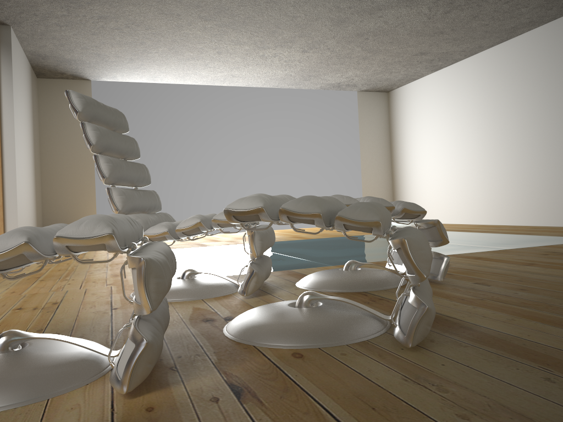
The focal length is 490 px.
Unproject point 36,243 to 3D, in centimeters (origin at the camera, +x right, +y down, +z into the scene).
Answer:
(-53, 10, 104)

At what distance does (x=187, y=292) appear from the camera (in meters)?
2.19

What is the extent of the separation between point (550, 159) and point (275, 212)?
5533 mm

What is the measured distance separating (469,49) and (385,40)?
1.37 meters

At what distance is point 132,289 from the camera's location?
8.36 ft

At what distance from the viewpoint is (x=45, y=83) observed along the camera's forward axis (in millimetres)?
7188

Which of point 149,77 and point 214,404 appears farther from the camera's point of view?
point 149,77

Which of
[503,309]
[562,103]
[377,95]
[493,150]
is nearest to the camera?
[503,309]

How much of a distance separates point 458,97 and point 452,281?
5.70m

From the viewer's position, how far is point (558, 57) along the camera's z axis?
5.74 m

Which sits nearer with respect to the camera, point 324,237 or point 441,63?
point 324,237

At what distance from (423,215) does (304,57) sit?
4975 millimetres

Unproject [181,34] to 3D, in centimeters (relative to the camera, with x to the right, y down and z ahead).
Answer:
(-116, -188, 566)

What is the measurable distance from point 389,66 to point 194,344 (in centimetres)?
673

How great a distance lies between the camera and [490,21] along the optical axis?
5721mm

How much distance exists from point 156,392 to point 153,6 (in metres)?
4.56

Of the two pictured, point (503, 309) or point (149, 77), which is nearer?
point (503, 309)

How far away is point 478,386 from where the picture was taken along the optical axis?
1.02 metres

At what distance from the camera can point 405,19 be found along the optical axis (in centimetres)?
552

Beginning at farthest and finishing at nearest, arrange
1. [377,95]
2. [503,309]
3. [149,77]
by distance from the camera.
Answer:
[377,95]
[149,77]
[503,309]

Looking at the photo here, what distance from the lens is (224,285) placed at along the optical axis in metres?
2.31

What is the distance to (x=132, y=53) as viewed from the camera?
20.4 feet

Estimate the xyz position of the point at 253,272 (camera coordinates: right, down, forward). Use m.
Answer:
(-0.12, 0.33, 2.10)
